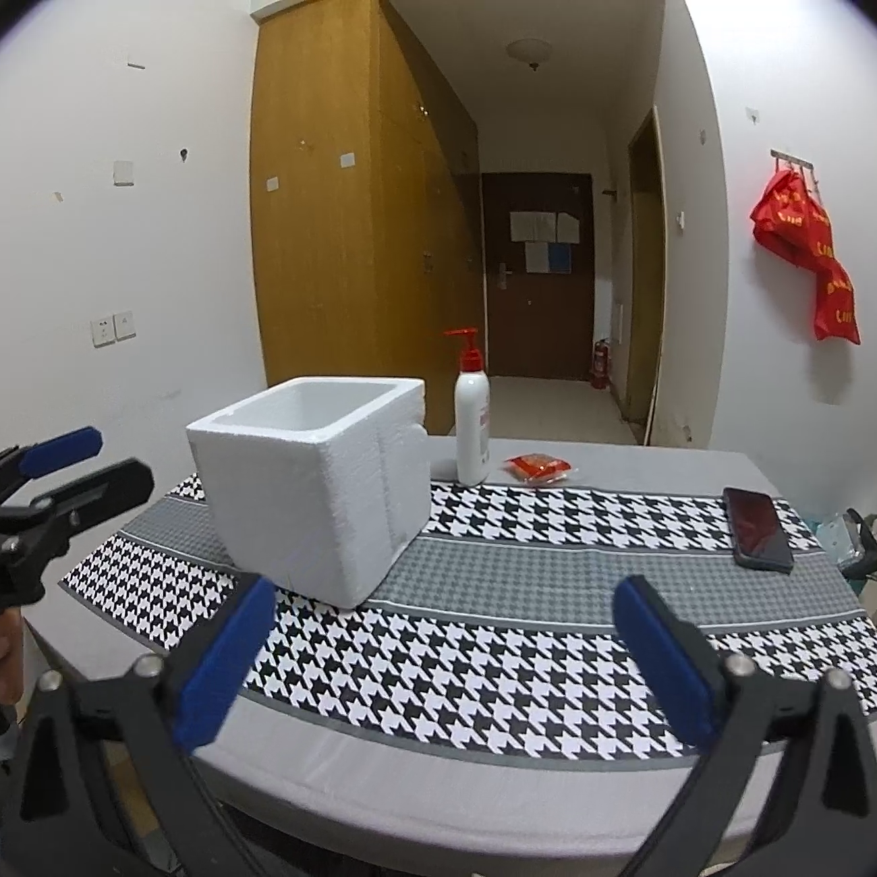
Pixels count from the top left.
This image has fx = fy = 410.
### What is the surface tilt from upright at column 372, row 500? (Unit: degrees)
0

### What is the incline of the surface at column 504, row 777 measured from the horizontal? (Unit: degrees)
0

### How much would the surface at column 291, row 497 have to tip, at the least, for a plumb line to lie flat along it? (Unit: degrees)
0

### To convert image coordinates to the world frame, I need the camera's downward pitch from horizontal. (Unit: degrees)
22

